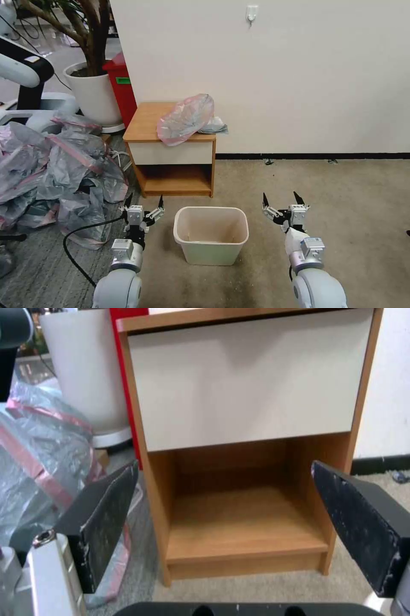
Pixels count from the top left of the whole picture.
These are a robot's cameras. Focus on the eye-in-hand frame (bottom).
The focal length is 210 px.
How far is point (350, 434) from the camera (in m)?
0.368
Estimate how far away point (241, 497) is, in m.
0.622
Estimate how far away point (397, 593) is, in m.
0.070
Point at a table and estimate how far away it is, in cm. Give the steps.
Location: (248, 406)
Edge pixels: (140, 450), (357, 434)
Size in pixels = √((357 - 140)² + (450 - 434)²) = 218 px
Actual size ≈ 38.3 cm
Distance = focal length · actual size / size in pixels = 210 · 38.3 / 218 = 36.9 cm
